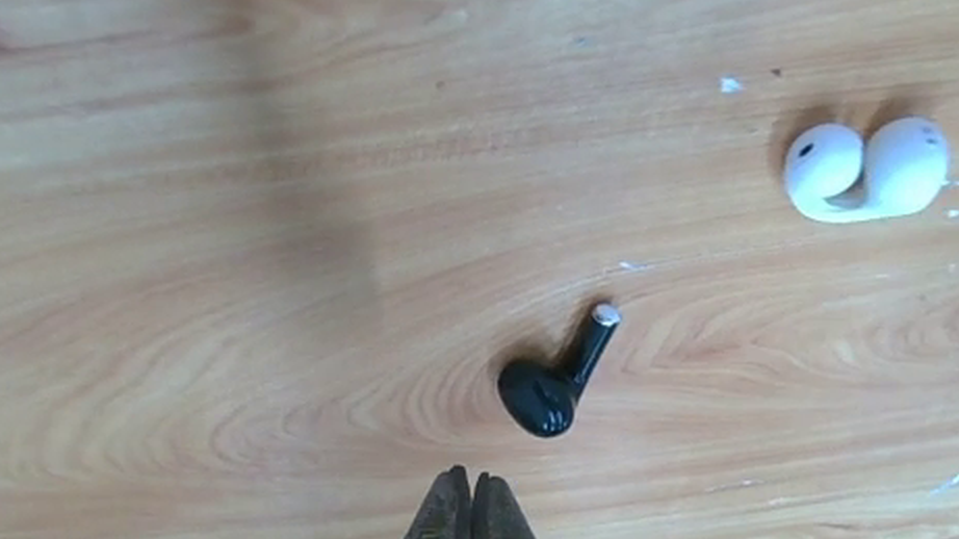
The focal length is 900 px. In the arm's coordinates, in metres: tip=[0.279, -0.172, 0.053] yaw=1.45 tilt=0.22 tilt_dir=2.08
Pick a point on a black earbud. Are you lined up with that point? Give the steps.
Black earbud: at (539, 390)
Where the gripper would land: (433, 323)
Offset right in the image: about 0.022 m
Offset up in the image: about -0.016 m
Image right, in the arm's axes = (cos(yaw), sin(yaw)) = (cos(1.45), sin(1.45)) = (0.121, 0.993)
Image up, in the arm's axes = (-sin(yaw), cos(yaw)) = (-0.993, 0.121)
Move = offset right * image right + offset up * image up = 0.022 * (0.121, 0.993) + (-0.016) * (-0.993, 0.121) = (0.019, 0.020) m
Target = tip + move = (0.279, -0.172) + (0.019, 0.020) = (0.298, -0.152) m
Length of the move = sqrt(0.019^2 + 0.020^2) = 0.028 m
Lined up (within 0.02 m)? 0.028 >= 0.02, so no
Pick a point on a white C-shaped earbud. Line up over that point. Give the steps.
White C-shaped earbud: at (901, 171)
Where the gripper would land: (433, 323)
Offset right in the image: about 0.082 m
Offset up in the image: about 0.035 m
Image right, in the arm's axes = (cos(yaw), sin(yaw)) = (cos(1.45), sin(1.45)) = (0.121, 0.993)
Image up, in the arm's axes = (-sin(yaw), cos(yaw)) = (-0.993, 0.121)
Move = offset right * image right + offset up * image up = 0.082 * (0.121, 0.993) + 0.035 * (-0.993, 0.121) = (-0.025, 0.086) m
Target = tip + move = (0.279, -0.172) + (-0.025, 0.086) = (0.254, -0.086) m
Length of the move = sqrt((-0.025)^2 + 0.086^2) = 0.090 m
Lined up to begin with (within 0.02 m)? 0.090 >= 0.02, so no
